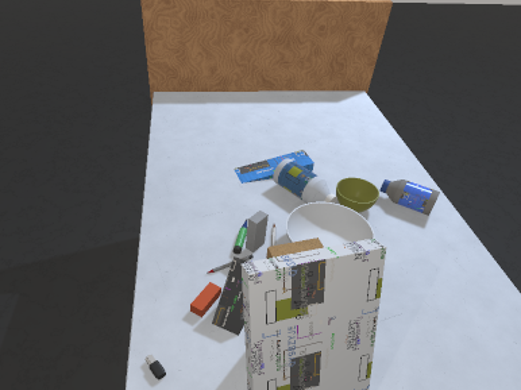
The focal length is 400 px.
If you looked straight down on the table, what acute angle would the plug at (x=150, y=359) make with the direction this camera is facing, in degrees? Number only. 46
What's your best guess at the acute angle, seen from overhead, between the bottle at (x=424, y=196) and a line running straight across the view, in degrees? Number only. 29
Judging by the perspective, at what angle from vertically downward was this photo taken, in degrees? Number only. 52
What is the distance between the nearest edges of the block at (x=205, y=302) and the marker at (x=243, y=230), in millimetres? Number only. 98
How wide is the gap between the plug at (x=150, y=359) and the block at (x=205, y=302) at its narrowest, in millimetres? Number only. 103
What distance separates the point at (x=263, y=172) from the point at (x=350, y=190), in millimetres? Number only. 209
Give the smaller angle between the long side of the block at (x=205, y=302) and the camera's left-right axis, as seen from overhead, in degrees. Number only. 61
